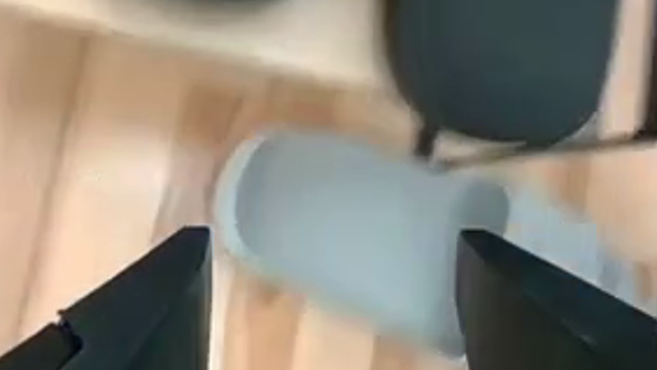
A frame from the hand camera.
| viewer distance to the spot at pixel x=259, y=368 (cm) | 40 |
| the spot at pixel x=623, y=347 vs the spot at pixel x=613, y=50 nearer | spot at pixel x=623, y=347 |
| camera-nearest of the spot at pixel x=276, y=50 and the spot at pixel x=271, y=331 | spot at pixel x=276, y=50 |
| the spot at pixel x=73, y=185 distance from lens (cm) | 37 |
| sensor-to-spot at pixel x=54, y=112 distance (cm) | 37 |
